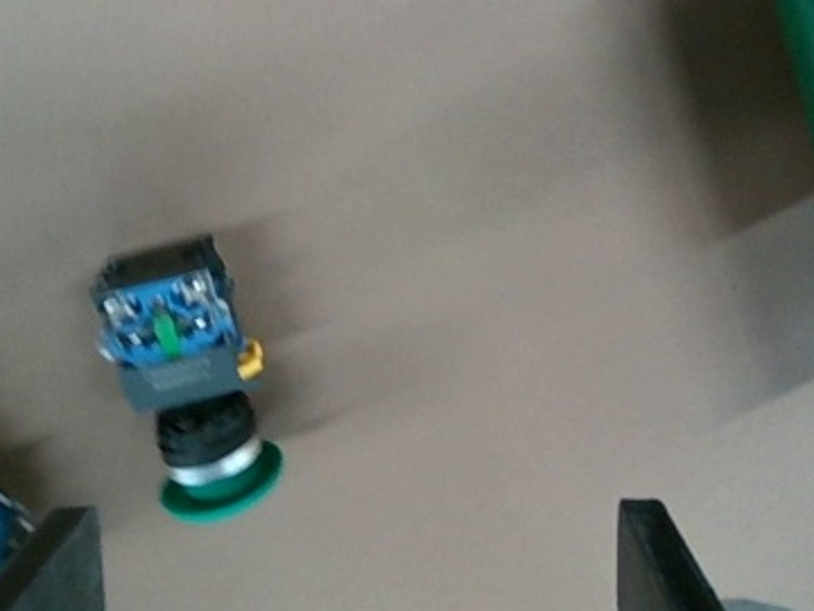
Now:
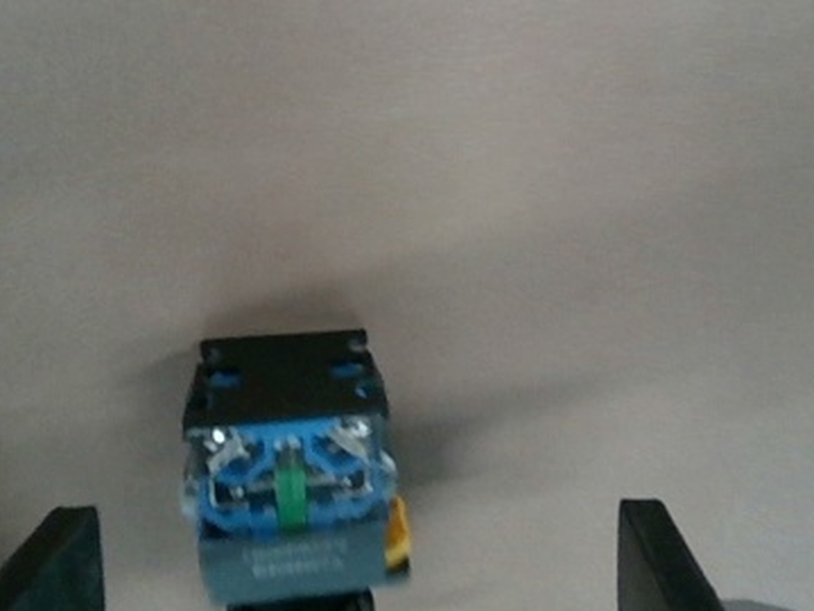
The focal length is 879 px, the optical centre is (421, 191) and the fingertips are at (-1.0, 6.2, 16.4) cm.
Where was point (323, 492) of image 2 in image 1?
[186, 329]
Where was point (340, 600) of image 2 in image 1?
[219, 404]
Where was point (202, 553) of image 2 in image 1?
[119, 379]
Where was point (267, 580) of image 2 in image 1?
[164, 391]
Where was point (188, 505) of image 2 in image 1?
[105, 350]
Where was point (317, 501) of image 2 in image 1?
[184, 335]
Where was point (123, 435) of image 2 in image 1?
[72, 332]
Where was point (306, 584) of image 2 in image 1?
[190, 392]
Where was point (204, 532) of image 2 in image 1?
[119, 366]
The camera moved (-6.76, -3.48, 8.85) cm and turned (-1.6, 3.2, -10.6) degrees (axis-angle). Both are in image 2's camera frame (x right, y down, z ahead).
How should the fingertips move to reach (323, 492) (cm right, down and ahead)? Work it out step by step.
Match in image 1: (186, 329)
Lens distortion: small
With the camera's turn undone = (186, 329) rotated by (1.6, -3.2, 10.6) degrees = (114, 256)
Disparity in y = 256 − 492 = -236 px
Pixels from centre = 256 − 191 = 65 px
Depth = (focal length × move down − pixels from centre × move ahead) ÷ disparity = (879 × (-3.48) − 65 × 8.85) ÷ (-236) = (-3058.92 − 575.25) ÷ (-236) = -3634.17 ÷ (-236) = 15.4 cm
Right of the camera = (x − centre x) × depth ÷ focal length = (323 − 421) × 15.4 ÷ 879 = -1.7 cm
Down from the camera = (y − centre y) × depth ÷ focal length = (492 − 191) × 15.4 ÷ 879 = 5.3 cm
From the fingertips = (right, down, depth) − fingertips = (-1.7, 5.3, 15.4) − (-1.0, 6.2, 16.4) = (-0.7, -0.9, -1.0) cm
Would the fingertips close on that exact spot? maybe
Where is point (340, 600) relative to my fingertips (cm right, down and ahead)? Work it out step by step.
Match in image 1: (219, 404)
Lens distortion: small
With the camera's turn undone = (219, 404) rotated by (1.6, -3.2, 10.6) degrees = (134, 336)
Disparity in y = 336 − 600 = -264 px
Pixels from centre = 336 − 191 = 145 px
Depth = (focal length × move down − pixels from centre × move ahead) ÷ disparity = (879 × (-3.48) − 145 × 8.85) ÷ (-264) = (-3058.92 − 1283.25) ÷ (-264) = -4342.17 ÷ (-264) = 16.4 cm
Right of the camera = (x − centre x) × depth ÷ focal length = (340 − 421) × 16.4 ÷ 879 = -1.5 cm
Down from the camera = (y − centre y) × depth ÷ focal length = (600 − 191) × 16.4 ÷ 879 = 7.6 cm
From the fingertips = (right, down, depth) − fingertips = (-1.5, 7.6, 16.4) − (-1.0, 6.2, 16.4) = (-0.5, 1.4, 0.0) cm
Would the fingertips close on that exact spot? maybe
